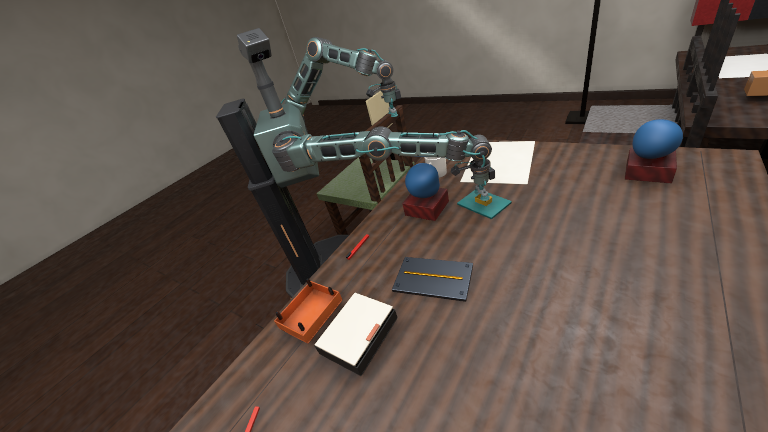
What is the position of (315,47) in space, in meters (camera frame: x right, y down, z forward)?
(-0.290, -0.713, 1.401)

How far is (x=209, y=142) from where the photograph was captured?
4.502 m

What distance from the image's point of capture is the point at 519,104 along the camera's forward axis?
3.783m

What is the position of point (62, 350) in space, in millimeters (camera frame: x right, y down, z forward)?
(-2154, 901, 2219)

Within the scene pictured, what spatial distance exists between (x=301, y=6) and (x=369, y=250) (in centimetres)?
475.1

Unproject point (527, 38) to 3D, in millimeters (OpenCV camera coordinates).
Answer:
(1500, -1856, 3463)

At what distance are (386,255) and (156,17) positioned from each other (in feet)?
14.487

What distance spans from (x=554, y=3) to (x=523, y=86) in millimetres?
817

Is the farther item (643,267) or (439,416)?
(643,267)

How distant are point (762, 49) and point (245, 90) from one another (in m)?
5.152

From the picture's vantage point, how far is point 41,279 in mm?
3023

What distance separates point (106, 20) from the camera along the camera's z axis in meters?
3.423

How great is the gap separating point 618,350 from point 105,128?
467.4 centimetres

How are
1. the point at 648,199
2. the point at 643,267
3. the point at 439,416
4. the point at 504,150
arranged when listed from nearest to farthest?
the point at 439,416 → the point at 643,267 → the point at 648,199 → the point at 504,150

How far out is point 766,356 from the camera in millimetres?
655

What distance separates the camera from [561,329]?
79.0 centimetres

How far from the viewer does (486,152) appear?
106.5 cm

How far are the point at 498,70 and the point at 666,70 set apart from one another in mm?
1525

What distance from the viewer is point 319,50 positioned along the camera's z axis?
1400mm

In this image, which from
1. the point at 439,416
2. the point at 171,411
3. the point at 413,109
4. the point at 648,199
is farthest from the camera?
the point at 413,109

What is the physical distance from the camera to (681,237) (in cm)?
92.4

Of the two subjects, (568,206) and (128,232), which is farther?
(128,232)
